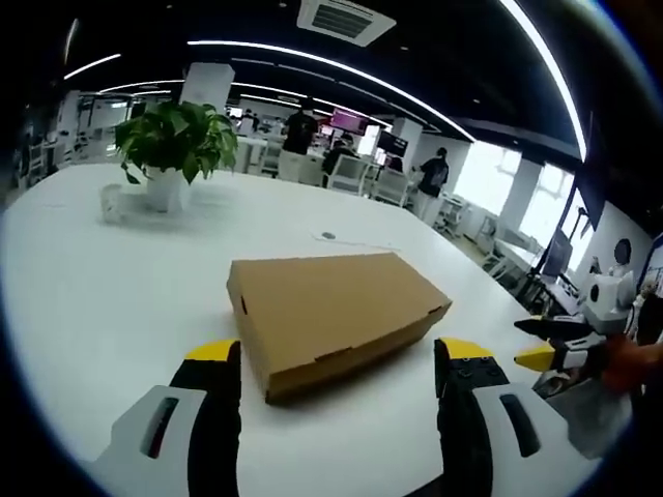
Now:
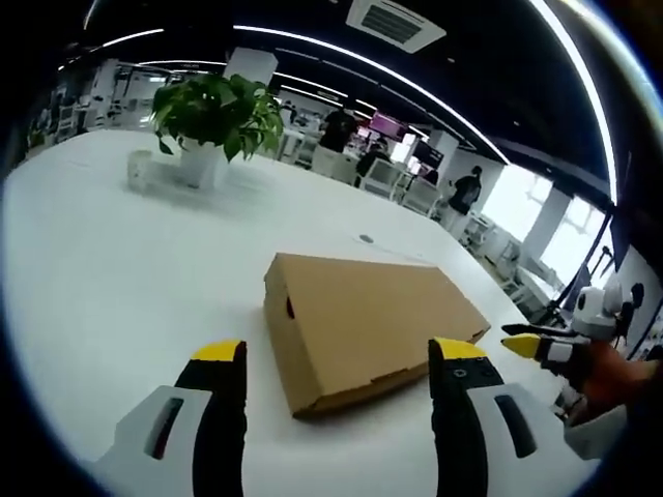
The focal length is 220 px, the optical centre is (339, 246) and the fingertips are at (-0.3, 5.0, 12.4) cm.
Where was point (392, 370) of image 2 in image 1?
[337, 349]
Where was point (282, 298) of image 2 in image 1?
[239, 300]
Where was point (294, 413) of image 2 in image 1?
[266, 399]
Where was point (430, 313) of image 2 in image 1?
[386, 296]
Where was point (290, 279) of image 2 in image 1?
[245, 282]
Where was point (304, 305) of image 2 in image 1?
[258, 304]
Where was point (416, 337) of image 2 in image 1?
[370, 318]
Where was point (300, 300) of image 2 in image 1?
[255, 299]
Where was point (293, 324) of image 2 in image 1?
[248, 320]
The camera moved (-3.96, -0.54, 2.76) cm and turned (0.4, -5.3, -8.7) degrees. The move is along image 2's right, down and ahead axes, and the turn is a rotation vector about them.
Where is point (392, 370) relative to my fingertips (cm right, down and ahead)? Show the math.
Match in image 1: (337, 349)
Lens distortion: too large to triangulate
Estimated depth: about 15.5 cm
Right of the camera: about 4.3 cm
Down from the camera: about 10.1 cm
From the fingertips = (right, down, depth) - fingertips = (4.3, 10.1, 15.5) - (-0.3, 5.0, 12.4) = (4.6, 5.1, 3.1) cm
Between the fingers? no
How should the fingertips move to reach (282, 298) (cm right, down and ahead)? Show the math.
Match in image 1: (239, 300)
Lens distortion: too large to triangulate
Estimated depth: about 19.6 cm
Right of the camera: about -5.4 cm
Down from the camera: about 4.9 cm
From the fingertips = (right, down, depth) - fingertips = (-5.4, 4.9, 19.6) - (-0.3, 5.0, 12.4) = (-5.1, -0.1, 7.2) cm
Between the fingers? no
